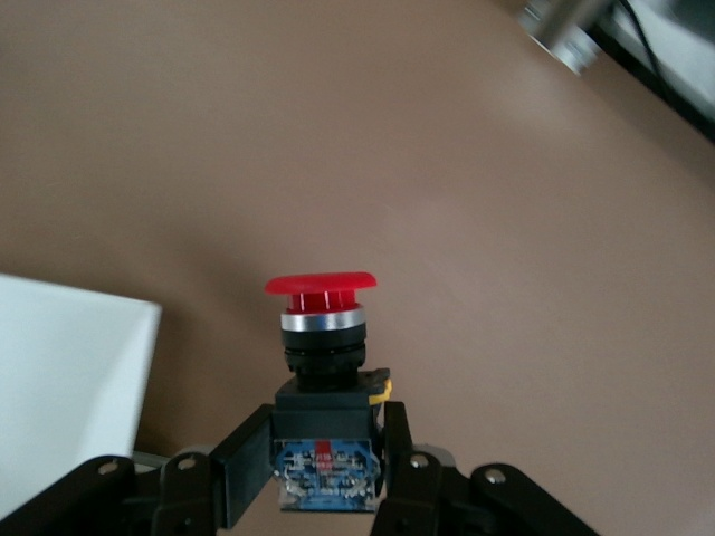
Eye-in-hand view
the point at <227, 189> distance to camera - 450mm
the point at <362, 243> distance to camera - 444mm
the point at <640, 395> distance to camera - 429mm
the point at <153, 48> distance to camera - 457mm
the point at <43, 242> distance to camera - 456mm
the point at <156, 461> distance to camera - 427mm
